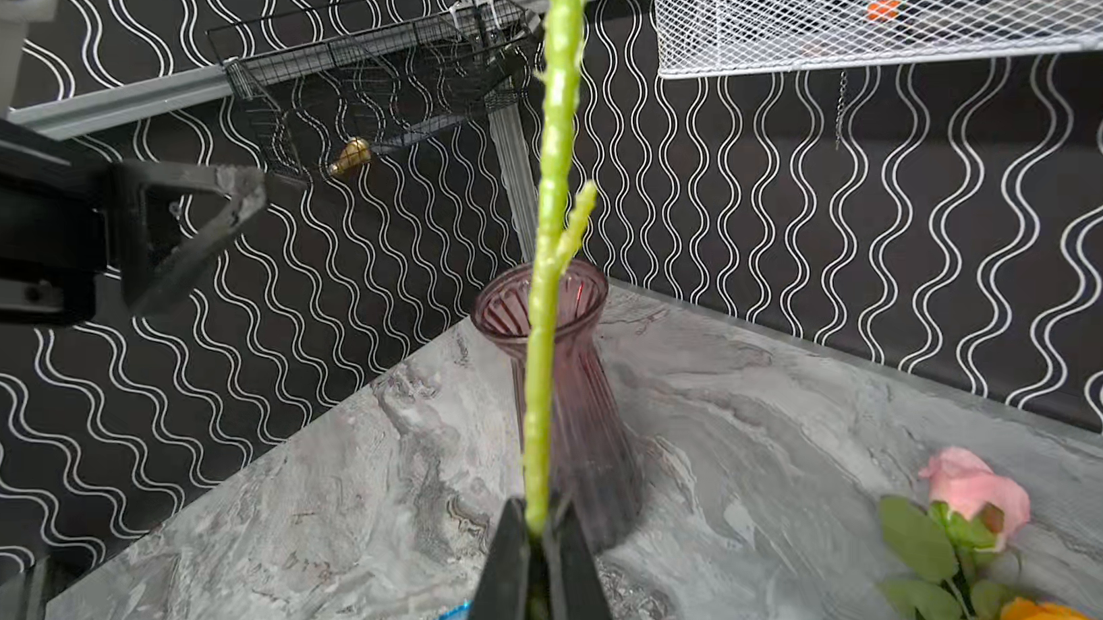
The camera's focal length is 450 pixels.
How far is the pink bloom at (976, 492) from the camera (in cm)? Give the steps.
True size ≈ 3.6 cm
Edge pixels: (960, 514), (992, 472)
Size in the image = √((992 - 960)² + (514 - 472)²) = 53 px
Depth = focal length · true size / size in the image = 450 · 3.6 / 53 = 30.6 cm
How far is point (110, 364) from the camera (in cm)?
49.3
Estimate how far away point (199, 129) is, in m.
0.51
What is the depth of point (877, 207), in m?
0.46
